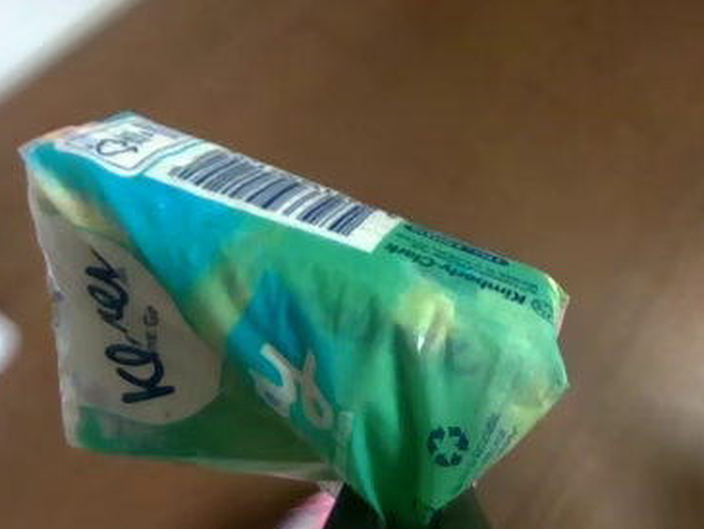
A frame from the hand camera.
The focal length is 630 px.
1. Figure out whether the point at (x=132, y=433) or the point at (x=699, y=514) is nearer the camera.
A) the point at (x=699, y=514)
B) the point at (x=132, y=433)
B
2. In this picture, how far from the camera is the point at (x=552, y=477)?
A) 323 millimeters
B) 477 millimeters
A
3. Distance of the point at (x=448, y=190) from camera < 270 millimeters?
A) Yes
B) No
B
